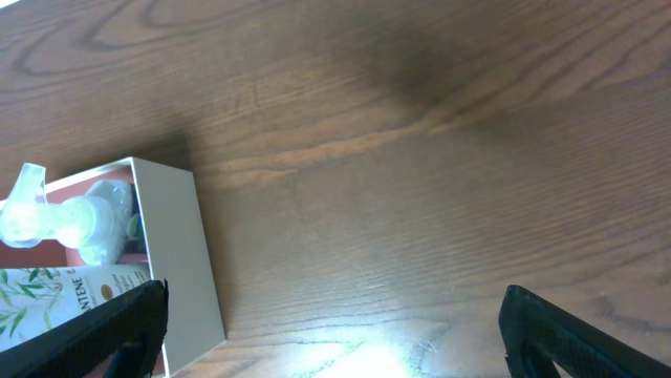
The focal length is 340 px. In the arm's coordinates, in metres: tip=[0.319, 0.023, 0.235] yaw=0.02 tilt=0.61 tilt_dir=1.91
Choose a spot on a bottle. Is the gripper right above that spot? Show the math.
Bottle: pixel (91, 222)
Where the gripper would land: (387, 260)
Error right in the image ~ -0.218 m
Error up in the image ~ 0.030 m
Image right, in the arm's axes = (cos(yaw), sin(yaw)) = (cos(0.02), sin(0.02)) = (1.000, 0.020)
Image up, in the arm's axes = (-sin(yaw), cos(yaw)) = (-0.020, 1.000)
Move = error right * image right + error up * image up = -0.218 * (1.000, 0.020) + 0.030 * (-0.020, 1.000) = (-0.219, 0.026) m
Target = tip + move = (0.319, 0.023) + (-0.219, 0.026) = (0.100, 0.049) m
Distance to move = sqrt((-0.219)**2 + 0.026**2) = 0.221 m
Lined up (within 0.02 m)? 0.221 >= 0.02, so no
